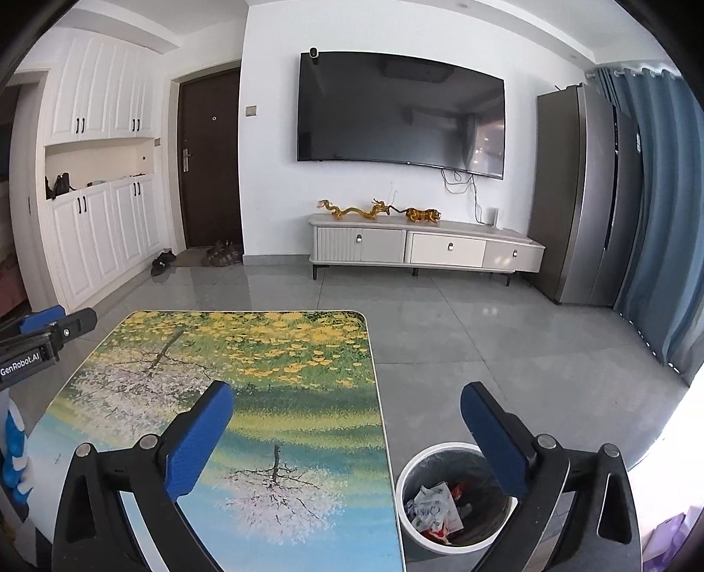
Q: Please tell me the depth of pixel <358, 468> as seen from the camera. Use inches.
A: Approx. 9.8 inches
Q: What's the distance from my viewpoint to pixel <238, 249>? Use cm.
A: Approx. 222.4 centimeters
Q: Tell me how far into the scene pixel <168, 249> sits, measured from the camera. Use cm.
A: Approx. 243.7 centimeters
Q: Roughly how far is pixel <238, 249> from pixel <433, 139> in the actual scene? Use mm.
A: Approx. 1812 millimeters
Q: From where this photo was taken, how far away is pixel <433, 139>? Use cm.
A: Approx. 172.9 centimeters
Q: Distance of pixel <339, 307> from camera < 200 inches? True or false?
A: True
